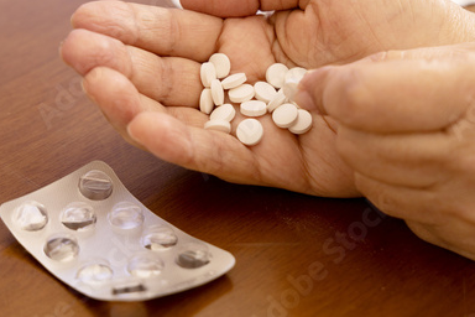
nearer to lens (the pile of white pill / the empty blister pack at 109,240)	empty blister pack
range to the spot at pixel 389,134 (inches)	12.3
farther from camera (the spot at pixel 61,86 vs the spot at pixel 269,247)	spot at pixel 61,86
